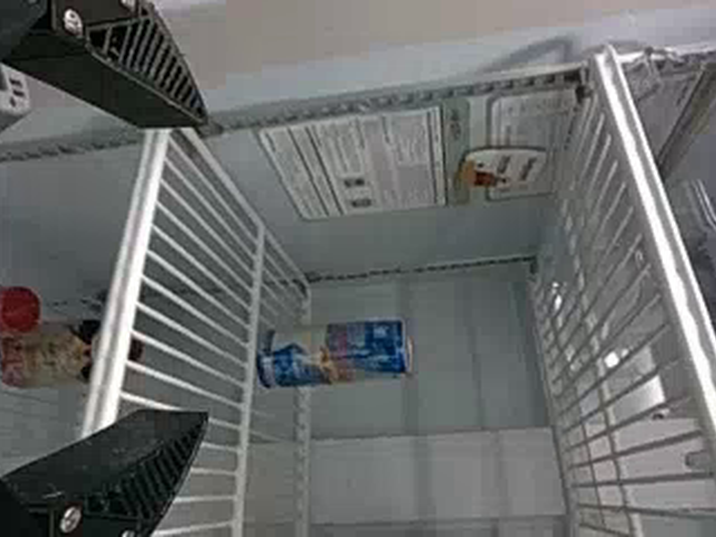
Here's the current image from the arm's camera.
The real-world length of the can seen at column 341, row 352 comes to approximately 13 cm.
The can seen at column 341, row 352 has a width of 5 cm.
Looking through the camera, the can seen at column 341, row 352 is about 41 cm away.
